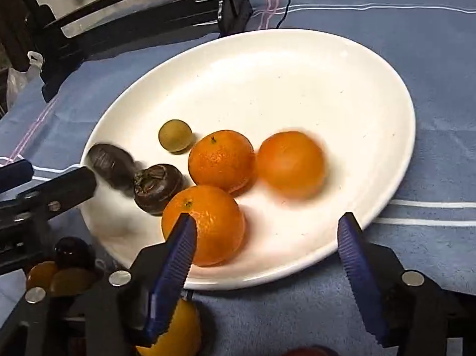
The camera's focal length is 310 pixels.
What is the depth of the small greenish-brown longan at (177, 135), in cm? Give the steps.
Physical size ~ 2.7 cm
Opposite edges: (164, 149), (188, 125)
Size in pixels = sqrt((188 - 164)**2 + (149 - 125)**2) = 34 px
Depth = focal length * physical size / size in pixels = 310 * 2.7 / 34 = 24.6 cm
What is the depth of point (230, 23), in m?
0.352
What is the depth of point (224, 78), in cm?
29.7
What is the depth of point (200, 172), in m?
0.183
